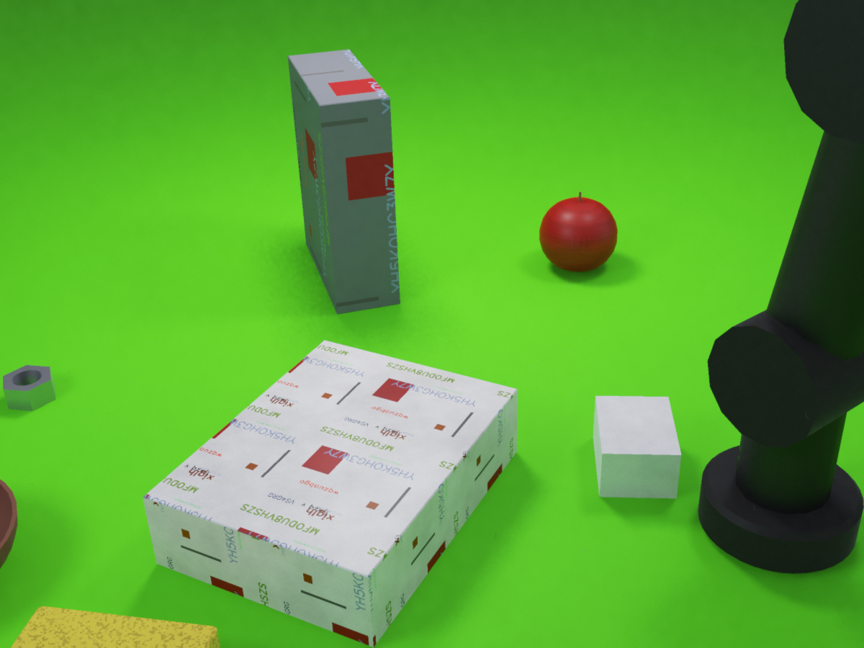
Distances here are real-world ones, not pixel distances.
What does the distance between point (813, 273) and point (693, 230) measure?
22.07 inches

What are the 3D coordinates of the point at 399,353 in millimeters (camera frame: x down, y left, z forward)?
(26, 30, 947)

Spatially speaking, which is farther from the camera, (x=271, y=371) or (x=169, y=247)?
(x=169, y=247)

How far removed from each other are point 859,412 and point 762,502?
204mm

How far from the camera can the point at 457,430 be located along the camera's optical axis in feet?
2.429

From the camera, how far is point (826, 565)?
2.254ft

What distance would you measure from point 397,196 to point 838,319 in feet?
2.380

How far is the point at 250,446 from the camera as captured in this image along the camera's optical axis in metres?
0.731

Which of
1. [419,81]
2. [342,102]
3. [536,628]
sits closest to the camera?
[536,628]

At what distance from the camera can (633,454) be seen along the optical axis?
74.4 cm

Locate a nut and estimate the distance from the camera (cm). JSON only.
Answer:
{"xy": [29, 387], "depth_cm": 87.7}

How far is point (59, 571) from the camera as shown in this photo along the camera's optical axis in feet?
2.341

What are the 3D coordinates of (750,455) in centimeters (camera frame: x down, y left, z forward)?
(8.6, -20.9, 69.0)

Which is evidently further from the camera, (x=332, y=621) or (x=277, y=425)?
(x=277, y=425)

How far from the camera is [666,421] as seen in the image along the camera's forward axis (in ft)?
2.549

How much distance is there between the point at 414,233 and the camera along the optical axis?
1.168 metres

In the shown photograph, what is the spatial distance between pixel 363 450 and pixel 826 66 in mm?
388

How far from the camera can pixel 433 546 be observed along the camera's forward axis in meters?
0.699
